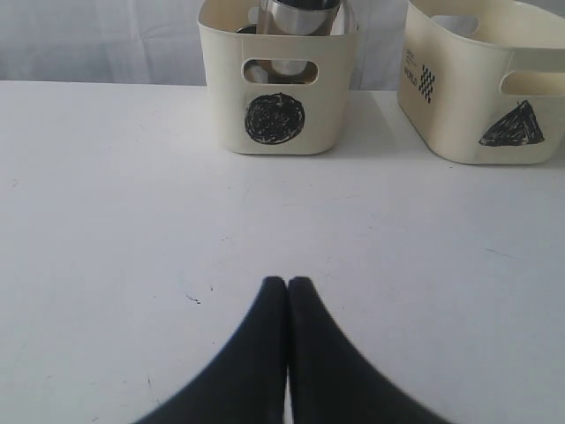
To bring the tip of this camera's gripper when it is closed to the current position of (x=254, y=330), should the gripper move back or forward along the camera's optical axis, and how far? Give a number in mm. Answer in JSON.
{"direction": "back", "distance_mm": 32}

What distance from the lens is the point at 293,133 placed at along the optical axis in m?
0.493

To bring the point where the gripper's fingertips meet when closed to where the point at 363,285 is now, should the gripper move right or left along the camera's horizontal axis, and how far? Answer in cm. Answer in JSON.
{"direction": "right", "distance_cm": 6.4}

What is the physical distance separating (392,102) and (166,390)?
20.85 inches

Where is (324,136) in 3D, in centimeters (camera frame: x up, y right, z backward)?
(6.5, 5.1, -50.4)

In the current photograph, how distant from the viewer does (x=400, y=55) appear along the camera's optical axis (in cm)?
75.5

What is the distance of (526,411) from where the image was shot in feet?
0.878

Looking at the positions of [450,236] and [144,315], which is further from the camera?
[450,236]

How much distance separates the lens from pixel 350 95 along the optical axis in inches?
26.83

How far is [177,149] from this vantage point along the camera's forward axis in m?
0.524

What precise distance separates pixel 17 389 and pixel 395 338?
0.805 ft

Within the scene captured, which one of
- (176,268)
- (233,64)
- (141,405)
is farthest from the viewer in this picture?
(233,64)

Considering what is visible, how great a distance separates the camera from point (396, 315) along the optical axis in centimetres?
32.5

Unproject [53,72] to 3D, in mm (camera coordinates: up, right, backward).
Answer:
(207, -393, -759)

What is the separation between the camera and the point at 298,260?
371mm

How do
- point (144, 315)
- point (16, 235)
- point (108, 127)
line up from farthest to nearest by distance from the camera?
1. point (108, 127)
2. point (16, 235)
3. point (144, 315)

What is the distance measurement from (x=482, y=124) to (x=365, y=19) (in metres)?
0.336

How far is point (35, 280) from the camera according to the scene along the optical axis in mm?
342

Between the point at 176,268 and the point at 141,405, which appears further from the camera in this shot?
the point at 176,268

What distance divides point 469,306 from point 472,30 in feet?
1.581

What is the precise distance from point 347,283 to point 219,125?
24.7 centimetres

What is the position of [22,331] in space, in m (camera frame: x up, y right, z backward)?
(-0.096, -0.178, -0.302)

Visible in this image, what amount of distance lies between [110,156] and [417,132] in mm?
388

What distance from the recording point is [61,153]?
0.508m

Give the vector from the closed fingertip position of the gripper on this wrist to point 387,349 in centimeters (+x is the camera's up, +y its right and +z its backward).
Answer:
(-7.6, 7.2, -18.1)

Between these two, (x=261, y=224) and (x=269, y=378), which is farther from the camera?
(x=261, y=224)

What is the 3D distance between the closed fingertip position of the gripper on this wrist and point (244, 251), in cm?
26.1
